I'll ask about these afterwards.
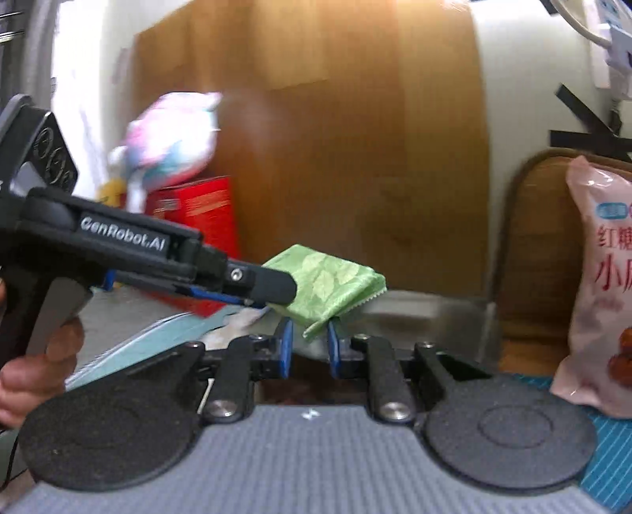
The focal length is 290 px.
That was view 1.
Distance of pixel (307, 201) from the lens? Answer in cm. 37.6
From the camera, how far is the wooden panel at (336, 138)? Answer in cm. 32.0
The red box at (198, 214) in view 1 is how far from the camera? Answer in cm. 38.7
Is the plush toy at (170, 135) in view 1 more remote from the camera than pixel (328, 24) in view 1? yes
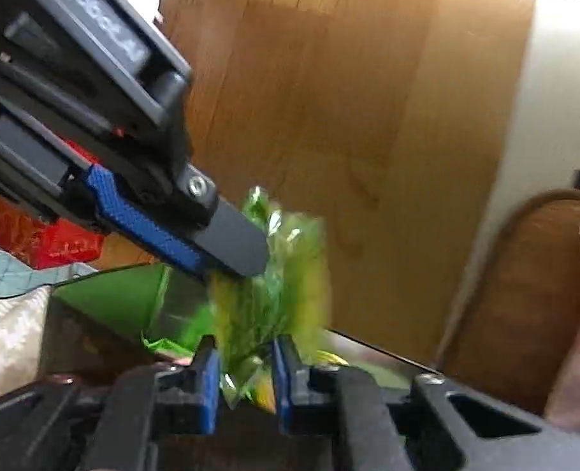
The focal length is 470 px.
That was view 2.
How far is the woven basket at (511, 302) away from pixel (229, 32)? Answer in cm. 35.7
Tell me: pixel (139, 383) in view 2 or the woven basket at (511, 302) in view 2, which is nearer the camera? pixel (139, 383) in view 2
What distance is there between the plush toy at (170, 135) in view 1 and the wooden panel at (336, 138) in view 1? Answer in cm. 21.0
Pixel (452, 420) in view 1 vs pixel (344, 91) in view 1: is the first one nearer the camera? yes
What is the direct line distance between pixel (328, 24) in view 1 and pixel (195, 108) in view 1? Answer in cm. 21.0
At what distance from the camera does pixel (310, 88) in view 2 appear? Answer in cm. 40.5
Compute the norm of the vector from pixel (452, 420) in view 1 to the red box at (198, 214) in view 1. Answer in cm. 39.4
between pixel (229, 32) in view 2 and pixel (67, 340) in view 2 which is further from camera pixel (229, 32) in view 2
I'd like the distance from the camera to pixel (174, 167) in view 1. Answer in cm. 35.3
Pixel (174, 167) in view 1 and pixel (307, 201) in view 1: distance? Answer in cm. 18.4
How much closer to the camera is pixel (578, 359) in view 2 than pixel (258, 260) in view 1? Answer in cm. 17.0
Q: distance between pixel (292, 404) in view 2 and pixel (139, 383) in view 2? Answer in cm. 3.0
